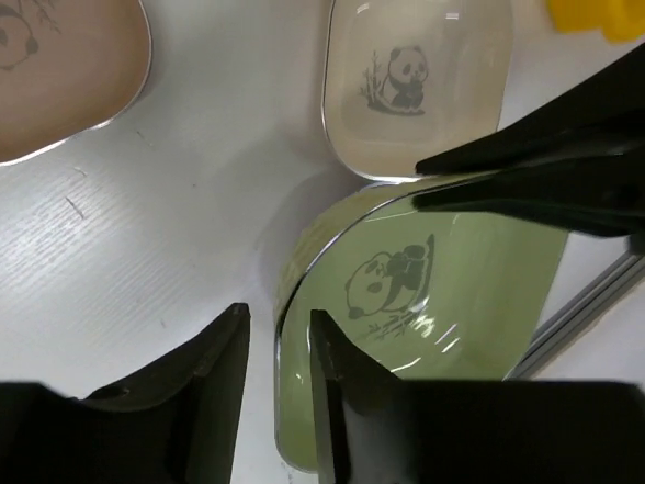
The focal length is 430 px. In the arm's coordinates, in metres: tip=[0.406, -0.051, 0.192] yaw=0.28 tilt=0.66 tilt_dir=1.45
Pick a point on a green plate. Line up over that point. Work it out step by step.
Green plate: pixel (439, 293)
Going straight down, the gripper lands at: (215, 225)
Error right in the picture ≈ 0.097 m
Error up in the picture ≈ -0.017 m
Picture right, in the arm's axes = (cos(yaw), sin(yaw)) = (cos(0.28), sin(0.28)) = (0.961, 0.276)
Picture up, in the arm's axes = (-sin(yaw), cos(yaw)) = (-0.276, 0.961)
Move = error right × picture right + error up × picture up = 0.097 × (0.961, 0.276) + (-0.017) × (-0.276, 0.961) = (0.098, 0.010) m
Target = tip + move = (0.406, -0.051) + (0.098, 0.010) = (0.504, -0.041) m
Distance to move = √(0.098² + 0.010²) = 0.099 m
Lined up before the move (within 0.02 m)? 0.099 ≥ 0.02, so no
